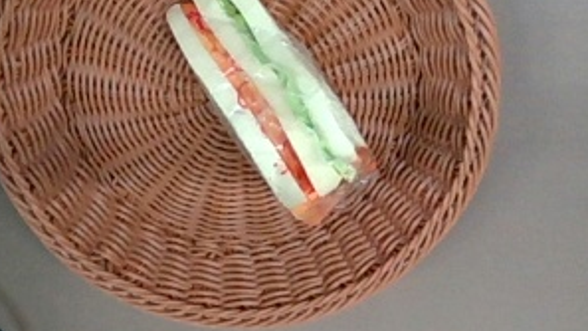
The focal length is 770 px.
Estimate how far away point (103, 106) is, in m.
0.48
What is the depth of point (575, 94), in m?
0.48
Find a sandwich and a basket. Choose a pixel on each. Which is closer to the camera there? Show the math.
Sandwich: pixel (295, 129), depth ≈ 37.9 cm
Basket: pixel (115, 155), depth ≈ 49.6 cm
Depths: 37.9 < 49.6
Closer to the camera: sandwich
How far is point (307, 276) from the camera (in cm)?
49.7
